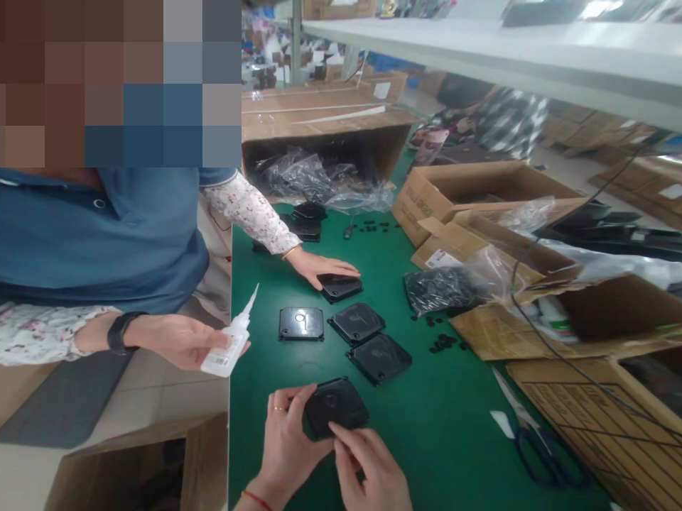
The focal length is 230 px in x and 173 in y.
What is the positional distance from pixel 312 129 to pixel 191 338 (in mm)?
730

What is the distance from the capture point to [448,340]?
520 mm

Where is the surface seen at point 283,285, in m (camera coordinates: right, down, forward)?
(-0.147, 0.103, 0.554)

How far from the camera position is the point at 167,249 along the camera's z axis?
295 mm

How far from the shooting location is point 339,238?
70.3 cm

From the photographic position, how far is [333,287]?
1.709 feet

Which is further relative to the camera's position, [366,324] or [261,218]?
[366,324]

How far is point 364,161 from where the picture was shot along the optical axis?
94.5 centimetres

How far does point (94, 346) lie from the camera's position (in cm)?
21.0

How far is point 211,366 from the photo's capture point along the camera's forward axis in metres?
0.217

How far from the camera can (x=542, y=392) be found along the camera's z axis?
43.9cm

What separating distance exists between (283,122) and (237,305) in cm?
72.0

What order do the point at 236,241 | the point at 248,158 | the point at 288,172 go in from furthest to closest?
the point at 248,158 > the point at 288,172 > the point at 236,241

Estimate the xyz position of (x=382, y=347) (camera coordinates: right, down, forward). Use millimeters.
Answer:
(71, 230, 445)

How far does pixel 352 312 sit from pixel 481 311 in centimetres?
21.7

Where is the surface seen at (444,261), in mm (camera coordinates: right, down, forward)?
(226, 20, 587)

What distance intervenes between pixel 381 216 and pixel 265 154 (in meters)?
0.522

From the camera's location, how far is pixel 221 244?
1194 mm

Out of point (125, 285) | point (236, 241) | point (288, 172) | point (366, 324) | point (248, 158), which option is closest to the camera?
point (125, 285)

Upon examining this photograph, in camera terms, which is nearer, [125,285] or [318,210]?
[125,285]

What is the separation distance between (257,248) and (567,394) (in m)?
0.653

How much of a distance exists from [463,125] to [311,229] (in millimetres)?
1201

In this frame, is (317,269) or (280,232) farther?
(317,269)
